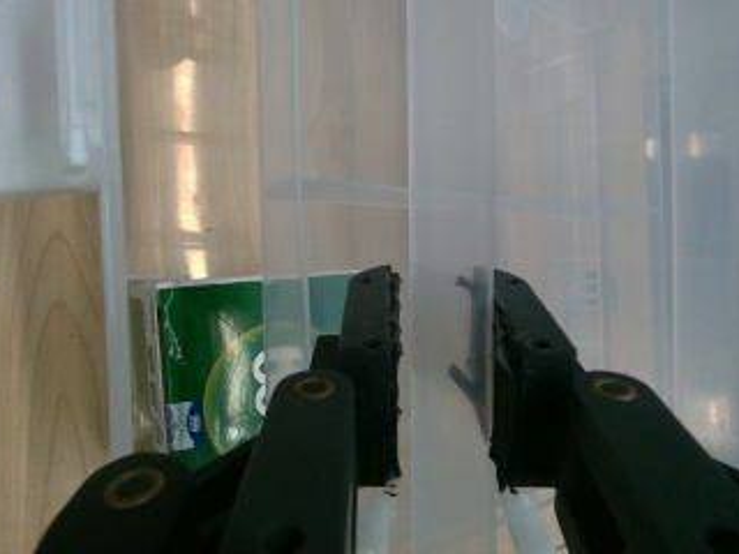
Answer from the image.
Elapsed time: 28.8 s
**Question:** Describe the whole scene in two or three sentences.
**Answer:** A black two-fingered gripper reaches in from the bottom of the view, with its jaws on either side of a translucent plastic wall or divider. Clear plastic containers or compartments sit on a light wood-grain surface. A green package with a lighter green circle and white lettering lies at the lower left, partly hidden by the gripper.

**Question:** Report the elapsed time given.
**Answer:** 28.8 s

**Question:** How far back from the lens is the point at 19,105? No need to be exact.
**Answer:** about 0.15 m

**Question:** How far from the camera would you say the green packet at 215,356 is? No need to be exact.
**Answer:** about 0.17 m

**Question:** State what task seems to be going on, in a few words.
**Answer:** Apparently gripping a clear plastic container or divider

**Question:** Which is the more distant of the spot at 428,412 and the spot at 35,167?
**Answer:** the spot at 35,167

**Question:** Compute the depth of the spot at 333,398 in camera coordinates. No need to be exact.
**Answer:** about 0.07 m

